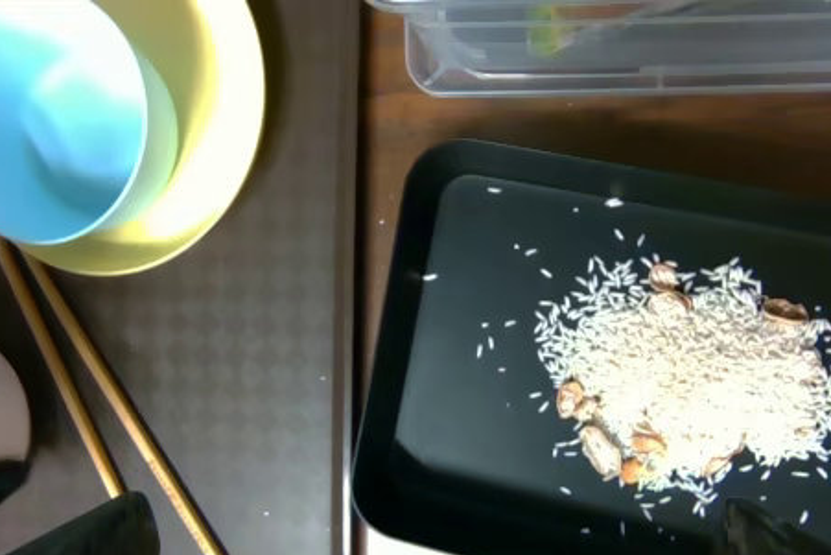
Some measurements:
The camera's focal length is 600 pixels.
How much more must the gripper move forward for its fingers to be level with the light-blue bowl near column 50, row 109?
10.7 inches.
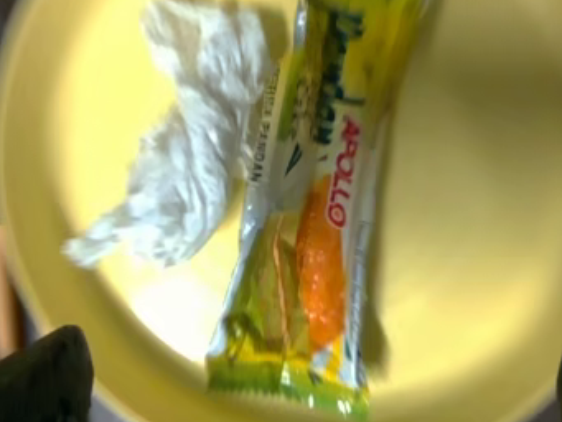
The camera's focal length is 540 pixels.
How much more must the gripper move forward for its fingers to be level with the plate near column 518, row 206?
2.8 inches.
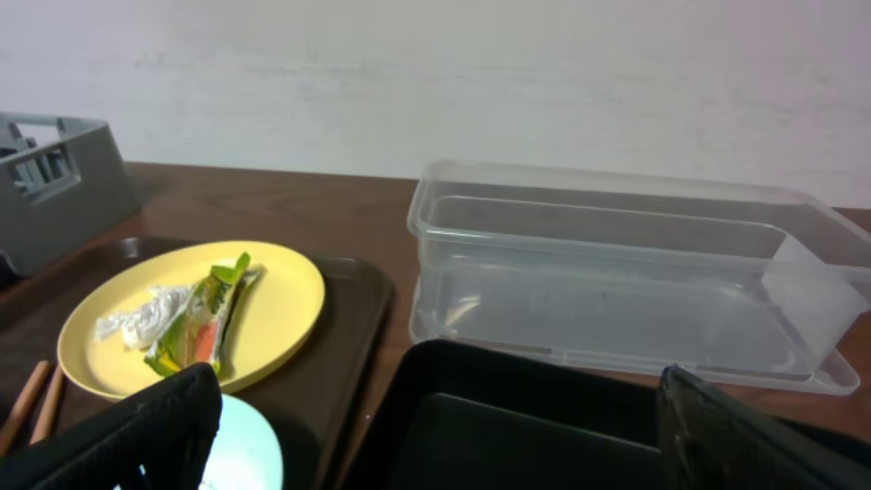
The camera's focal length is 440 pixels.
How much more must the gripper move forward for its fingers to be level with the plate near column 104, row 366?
6.5 inches.
